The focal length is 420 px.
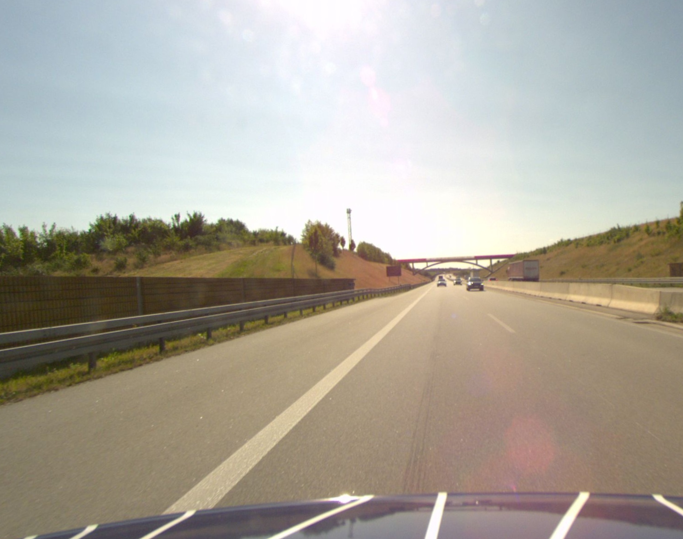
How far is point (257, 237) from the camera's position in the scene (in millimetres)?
78061

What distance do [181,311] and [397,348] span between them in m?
7.70

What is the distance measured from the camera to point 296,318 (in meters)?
19.8

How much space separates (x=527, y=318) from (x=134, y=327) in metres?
11.5

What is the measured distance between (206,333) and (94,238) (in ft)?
199

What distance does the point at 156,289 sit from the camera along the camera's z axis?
13672mm

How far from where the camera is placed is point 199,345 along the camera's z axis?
12.6 m

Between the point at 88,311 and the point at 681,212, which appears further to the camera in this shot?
the point at 681,212

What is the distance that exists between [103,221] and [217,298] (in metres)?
58.1

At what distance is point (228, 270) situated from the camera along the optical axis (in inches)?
1861

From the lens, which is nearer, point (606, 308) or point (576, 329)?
point (576, 329)

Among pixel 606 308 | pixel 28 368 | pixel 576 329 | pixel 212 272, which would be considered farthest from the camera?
pixel 212 272

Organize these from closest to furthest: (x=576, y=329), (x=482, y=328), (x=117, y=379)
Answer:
(x=117, y=379) < (x=576, y=329) < (x=482, y=328)

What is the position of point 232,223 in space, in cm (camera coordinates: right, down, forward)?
(-1888, -838, 8670)

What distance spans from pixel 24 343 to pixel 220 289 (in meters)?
9.01

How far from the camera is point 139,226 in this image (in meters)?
72.4

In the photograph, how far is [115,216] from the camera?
7053 cm

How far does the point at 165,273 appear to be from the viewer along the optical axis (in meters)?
47.5

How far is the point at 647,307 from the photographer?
12.4m

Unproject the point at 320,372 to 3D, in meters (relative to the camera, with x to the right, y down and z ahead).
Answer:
(-0.29, 1.90, 7.97)

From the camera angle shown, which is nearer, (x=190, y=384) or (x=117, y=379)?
(x=190, y=384)

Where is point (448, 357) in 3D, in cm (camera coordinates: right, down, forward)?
(224, 182, 832)

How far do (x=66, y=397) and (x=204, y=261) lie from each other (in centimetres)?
4807
